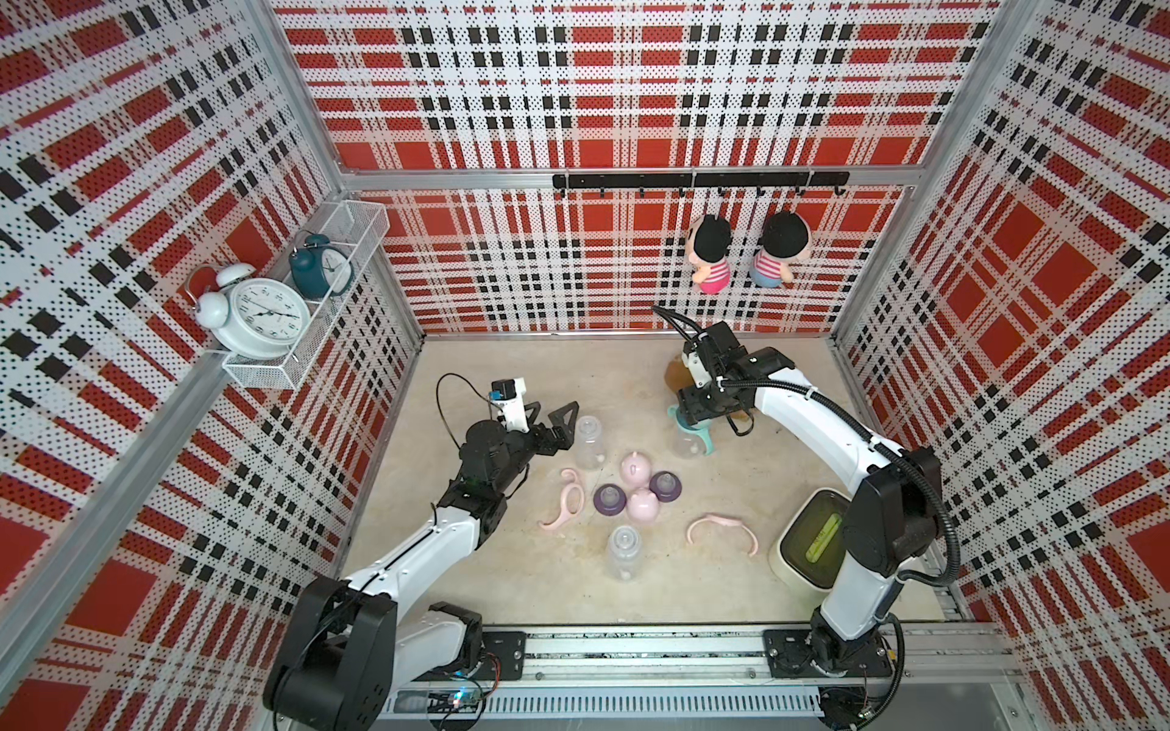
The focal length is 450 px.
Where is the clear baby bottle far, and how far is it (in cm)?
(682, 443), 99.6 cm
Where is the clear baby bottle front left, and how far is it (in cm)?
(626, 555), 73.7 cm
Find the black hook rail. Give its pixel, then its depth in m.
(797, 180), 0.902 m
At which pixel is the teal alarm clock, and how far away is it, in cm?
(320, 268), 72.4 cm
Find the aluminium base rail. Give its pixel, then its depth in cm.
(707, 671), 74.3 cm
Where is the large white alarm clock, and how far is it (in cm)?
(262, 318), 63.9 cm
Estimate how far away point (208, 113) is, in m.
0.63
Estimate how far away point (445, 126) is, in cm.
85.1
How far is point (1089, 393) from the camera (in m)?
0.62
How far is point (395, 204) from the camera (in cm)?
98.0
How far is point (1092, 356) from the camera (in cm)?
62.2
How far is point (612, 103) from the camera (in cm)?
82.0
